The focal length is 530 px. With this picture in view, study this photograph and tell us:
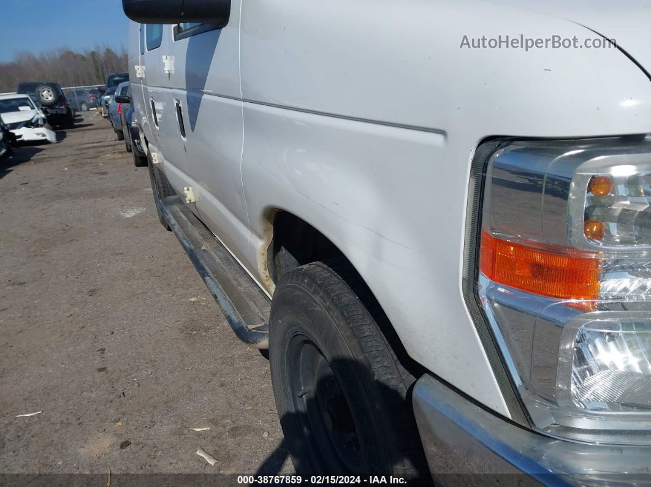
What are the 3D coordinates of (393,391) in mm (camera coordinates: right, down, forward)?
(196, 429, 1521)

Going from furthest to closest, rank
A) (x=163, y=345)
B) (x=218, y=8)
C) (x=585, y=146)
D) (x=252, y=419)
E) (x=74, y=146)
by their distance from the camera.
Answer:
(x=74, y=146)
(x=163, y=345)
(x=252, y=419)
(x=218, y=8)
(x=585, y=146)

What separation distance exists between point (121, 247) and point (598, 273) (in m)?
5.70

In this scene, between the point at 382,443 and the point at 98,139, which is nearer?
the point at 382,443

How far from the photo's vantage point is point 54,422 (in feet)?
9.68

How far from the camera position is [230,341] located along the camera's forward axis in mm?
3678

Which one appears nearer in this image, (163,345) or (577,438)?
(577,438)

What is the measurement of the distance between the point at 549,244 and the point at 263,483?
74.4 inches

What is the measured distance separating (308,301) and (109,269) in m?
4.10

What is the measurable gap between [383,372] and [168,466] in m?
1.55

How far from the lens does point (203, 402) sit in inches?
119

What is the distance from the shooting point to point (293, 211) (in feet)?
6.10

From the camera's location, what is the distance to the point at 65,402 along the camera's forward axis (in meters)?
3.13

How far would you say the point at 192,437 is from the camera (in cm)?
273

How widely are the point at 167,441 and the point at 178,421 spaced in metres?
0.16

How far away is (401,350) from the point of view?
1595mm

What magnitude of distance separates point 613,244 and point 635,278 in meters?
0.09

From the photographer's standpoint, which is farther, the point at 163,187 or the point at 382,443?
the point at 163,187

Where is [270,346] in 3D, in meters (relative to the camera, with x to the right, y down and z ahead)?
(-0.23, 0.43, 2.21)

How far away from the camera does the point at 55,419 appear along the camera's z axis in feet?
9.78

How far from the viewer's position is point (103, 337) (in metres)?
3.88

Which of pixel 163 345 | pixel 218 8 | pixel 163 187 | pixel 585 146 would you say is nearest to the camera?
pixel 585 146

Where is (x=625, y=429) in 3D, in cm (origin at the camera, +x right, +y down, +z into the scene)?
(62, 39, 109)
